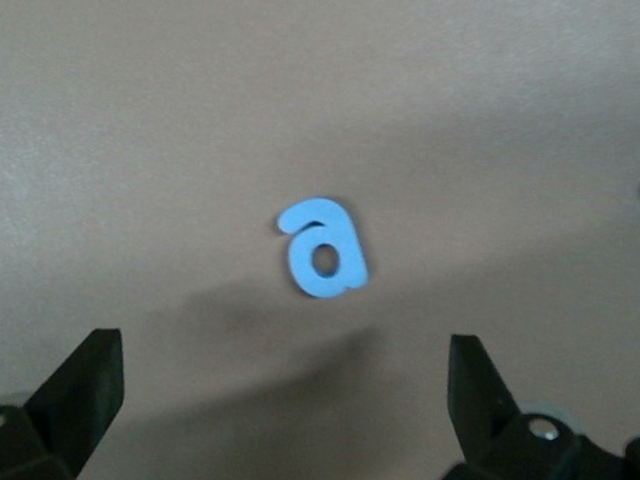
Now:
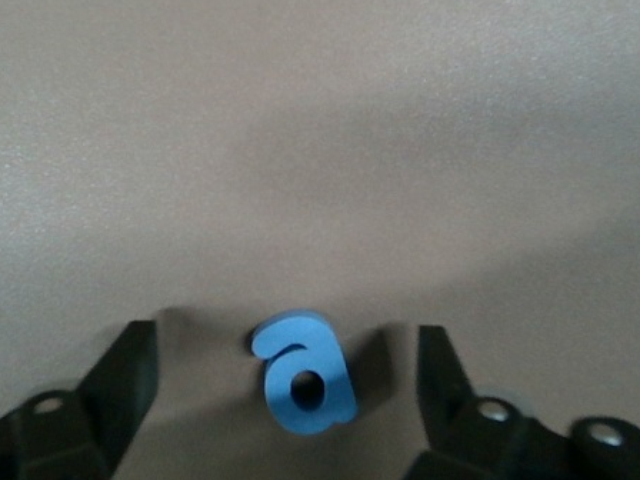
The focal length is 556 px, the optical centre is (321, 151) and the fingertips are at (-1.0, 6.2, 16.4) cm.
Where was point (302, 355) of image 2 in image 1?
[321, 231]
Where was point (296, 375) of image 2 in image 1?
[317, 249]
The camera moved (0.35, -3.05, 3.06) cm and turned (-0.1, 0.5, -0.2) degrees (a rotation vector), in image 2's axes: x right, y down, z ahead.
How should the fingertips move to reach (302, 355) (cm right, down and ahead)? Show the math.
Same point in image 1: (321, 231)
Lens distortion: small
Without the rotation = (321, 231) rotated by (0.1, -0.5, 0.2) degrees = (316, 230)
Disparity in y = 230 - 355 = -125 px
Pixels from centre = 230 - 151 = 79 px
Depth = (focal length * move down - pixels from centre * move ahead) / disparity = (556 * (-3.05) - 79 * 3.06) / (-125) = (-1695.8 - 241.74) / (-125) = -1937.54 / (-125) = 15.5 cm
Right of the camera = (x - centre x) * depth / focal length = (302 - 321) * 15.5 / 556 = -0.5 cm
Down from the camera = (y - centre y) * depth / focal length = (355 - 151) * 15.5 / 556 = 5.7 cm
Offset = (right, down, depth) - fingertips = (-0.5, 5.7, 15.5) - (-1.0, 6.2, 16.4) = (0.5, -0.5, -0.9) cm
Would the fingertips close on that exact spot? yes
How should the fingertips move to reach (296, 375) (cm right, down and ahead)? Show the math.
Same point in image 1: (317, 249)
Lens distortion: small
Without the rotation = (317, 249) rotated by (0.1, -0.5, 0.2) degrees = (312, 248)
Disparity in y = 248 - 375 = -127 px
Pixels from centre = 248 - 151 = 97 px
Depth = (focal length * move down - pixels from centre * move ahead) / disparity = (556 * (-3.05) - 97 * 3.06) / (-127) = (-1695.8 - 296.82) / (-127) = -1992.62 / (-127) = 15.7 cm
Right of the camera = (x - centre x) * depth / focal length = (296 - 321) * 15.7 / 556 = -0.7 cm
Down from the camera = (y - centre y) * depth / focal length = (375 - 151) * 15.7 / 556 = 6.3 cm
Offset = (right, down, depth) - fingertips = (-0.7, 6.3, 15.7) - (-1.0, 6.2, 16.4) = (0.3, 0.1, -0.7) cm
Would the fingertips close on that exact spot? yes
